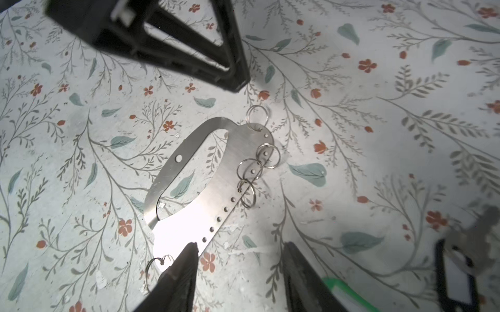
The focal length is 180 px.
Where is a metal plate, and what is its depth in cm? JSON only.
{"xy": [195, 223], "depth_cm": 15.9}
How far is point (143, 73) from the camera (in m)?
0.228
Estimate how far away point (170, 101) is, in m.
0.207
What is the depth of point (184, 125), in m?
0.194
